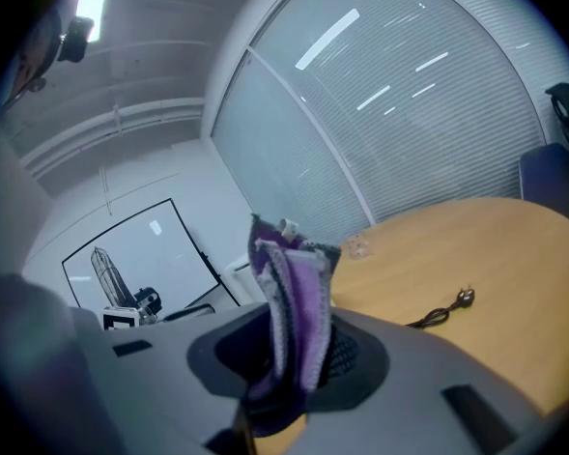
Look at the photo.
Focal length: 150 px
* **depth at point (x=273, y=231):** 3.8 inches.
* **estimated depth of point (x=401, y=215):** 24.9 inches.
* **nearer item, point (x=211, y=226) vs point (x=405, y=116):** Point (x=405, y=116).
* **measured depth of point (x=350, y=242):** 21.1 inches.
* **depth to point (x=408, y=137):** 18.9 inches.
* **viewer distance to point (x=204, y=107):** 54.9 inches.
